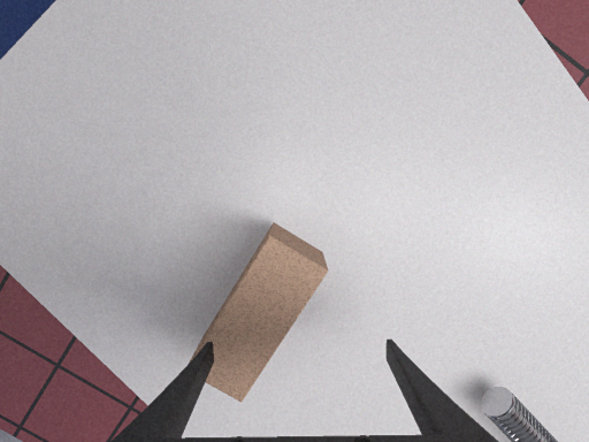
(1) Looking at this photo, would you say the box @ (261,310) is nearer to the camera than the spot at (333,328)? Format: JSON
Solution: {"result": true}
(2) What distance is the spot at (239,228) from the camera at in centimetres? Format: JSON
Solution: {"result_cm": 19.5}
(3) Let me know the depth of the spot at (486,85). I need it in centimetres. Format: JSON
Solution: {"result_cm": 18.2}
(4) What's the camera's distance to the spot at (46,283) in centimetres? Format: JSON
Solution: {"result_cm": 20.1}
